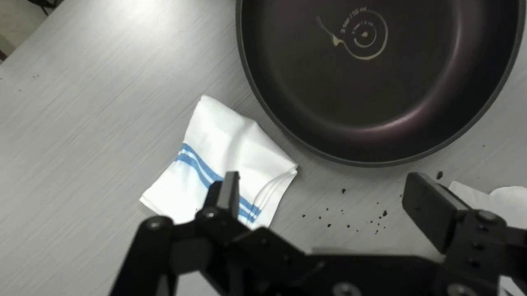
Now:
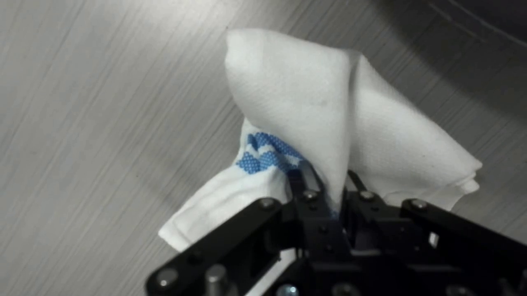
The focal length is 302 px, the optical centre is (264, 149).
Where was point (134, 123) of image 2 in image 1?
[148, 144]
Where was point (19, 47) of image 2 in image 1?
[91, 96]
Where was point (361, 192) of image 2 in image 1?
on the gripper
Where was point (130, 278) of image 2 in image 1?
[126, 227]
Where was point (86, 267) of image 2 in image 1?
[100, 219]
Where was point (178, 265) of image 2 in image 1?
on the gripper
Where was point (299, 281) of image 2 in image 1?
on the gripper
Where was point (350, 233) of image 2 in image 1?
on the gripper
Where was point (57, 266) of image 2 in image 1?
[80, 218]
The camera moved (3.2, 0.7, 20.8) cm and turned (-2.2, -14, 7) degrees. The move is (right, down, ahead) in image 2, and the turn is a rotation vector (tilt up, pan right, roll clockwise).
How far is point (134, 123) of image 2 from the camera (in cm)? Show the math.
Same point in image 1: (148, 144)
Lens distortion: small
Without the rotation = (148, 144) rotated by (2.2, 14, -7) degrees = (226, 142)
Disparity in x = 226 - 134 = 92 px
Pixels from centre = 226 - 264 = -38 px
Depth = (focal length * move right - pixels from centre * move ahead) / disparity = (302 * 3.2 - (-38) * 20.8) / 92 = (966.4 - (-790.4)) / 92 = 1756.8 / 92 = 19.1 cm
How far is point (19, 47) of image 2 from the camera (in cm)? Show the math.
Same point in image 1: (91, 96)
Lens distortion: small
Without the rotation = (91, 96) rotated by (2.2, 14, -7) degrees = (173, 105)
Disparity in x = 173 - 19 = 154 px
Pixels from centre = 173 - 264 = -91 px
Depth = (focal length * move right - pixels from centre * move ahead) / disparity = (302 * 3.2 - (-91) * 20.8) / 154 = (966.4 - (-1892.8)) / 154 = 2859.2 / 154 = 18.6 cm
